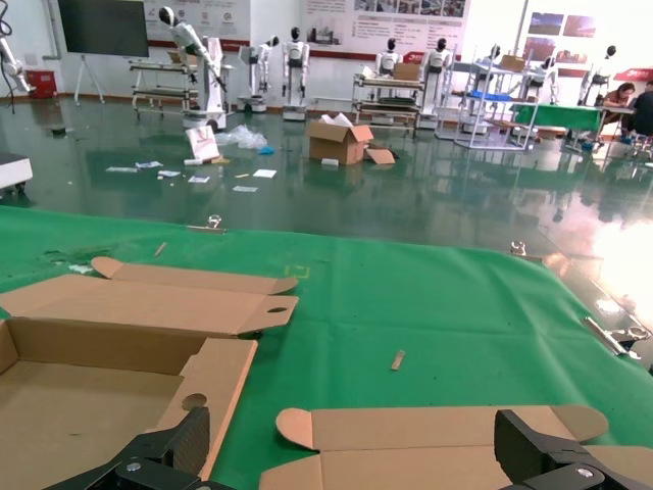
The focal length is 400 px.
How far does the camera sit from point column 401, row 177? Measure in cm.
390.5 cm
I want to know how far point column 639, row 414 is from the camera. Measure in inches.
15.9 in
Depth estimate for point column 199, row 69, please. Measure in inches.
187.4 in
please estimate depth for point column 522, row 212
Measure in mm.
3278 mm
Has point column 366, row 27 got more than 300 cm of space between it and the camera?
yes
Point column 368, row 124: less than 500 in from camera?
yes
